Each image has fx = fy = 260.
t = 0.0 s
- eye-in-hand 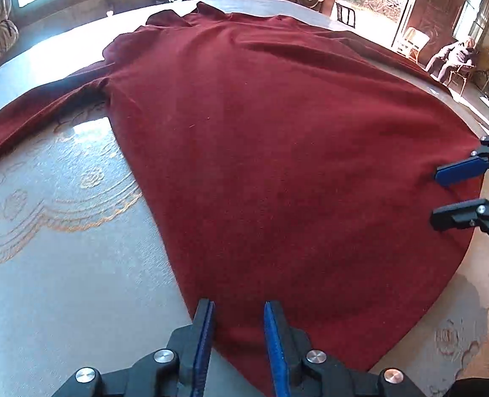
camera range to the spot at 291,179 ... 17 centimetres.
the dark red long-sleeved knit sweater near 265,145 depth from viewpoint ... 19 centimetres.
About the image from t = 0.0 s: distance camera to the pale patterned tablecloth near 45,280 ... 13 centimetres.
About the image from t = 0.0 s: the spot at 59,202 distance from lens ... 17 centimetres.
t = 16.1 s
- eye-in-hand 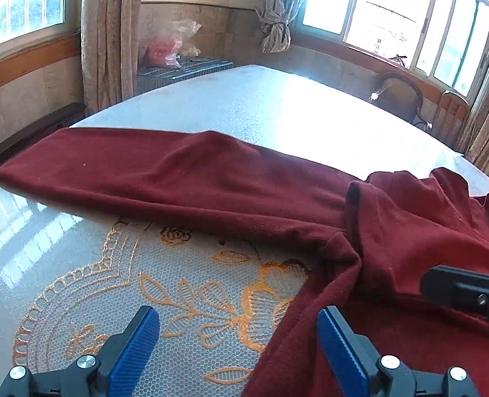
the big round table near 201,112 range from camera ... 36 centimetres.
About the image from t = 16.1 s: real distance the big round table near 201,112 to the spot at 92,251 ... 26 centimetres.
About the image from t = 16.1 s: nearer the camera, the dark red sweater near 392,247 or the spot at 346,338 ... The spot at 346,338.
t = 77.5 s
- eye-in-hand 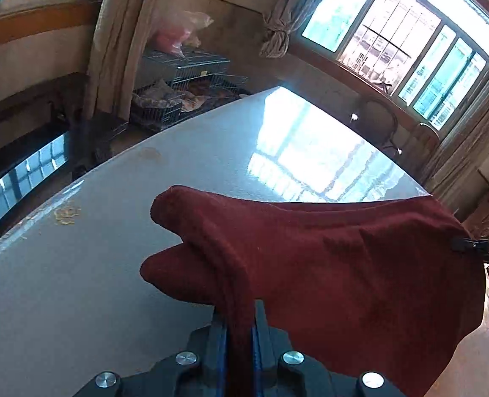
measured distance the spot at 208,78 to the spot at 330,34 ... 154 centimetres.
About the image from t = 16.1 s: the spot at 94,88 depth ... 135 centimetres.
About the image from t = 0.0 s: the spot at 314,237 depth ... 15 centimetres.
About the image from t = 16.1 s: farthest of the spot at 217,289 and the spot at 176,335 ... The spot at 217,289.
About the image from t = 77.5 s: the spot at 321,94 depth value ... 259 centimetres.
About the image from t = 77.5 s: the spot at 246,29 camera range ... 247 centimetres.
